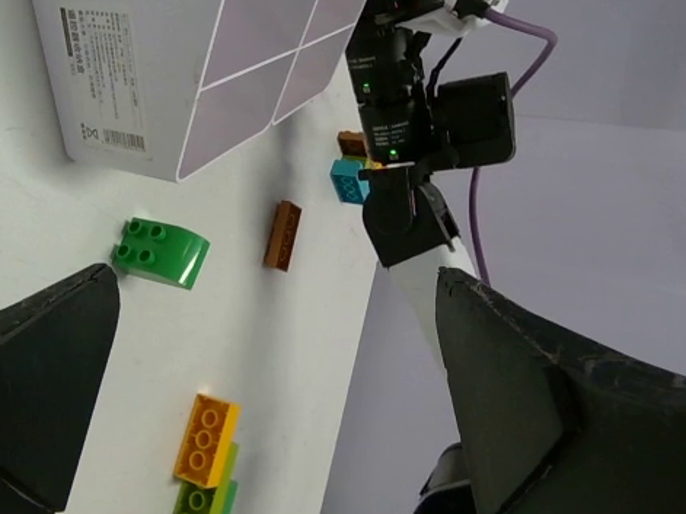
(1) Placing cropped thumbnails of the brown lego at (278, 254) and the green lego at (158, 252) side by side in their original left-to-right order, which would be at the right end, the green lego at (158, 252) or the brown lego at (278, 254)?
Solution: The brown lego.
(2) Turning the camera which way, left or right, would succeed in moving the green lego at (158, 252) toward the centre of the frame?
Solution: Left.
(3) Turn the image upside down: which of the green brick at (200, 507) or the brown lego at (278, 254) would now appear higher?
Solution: The green brick.
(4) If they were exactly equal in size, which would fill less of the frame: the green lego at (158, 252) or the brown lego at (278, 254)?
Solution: The brown lego.
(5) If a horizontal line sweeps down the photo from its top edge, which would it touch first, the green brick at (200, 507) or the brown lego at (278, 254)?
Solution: The brown lego.
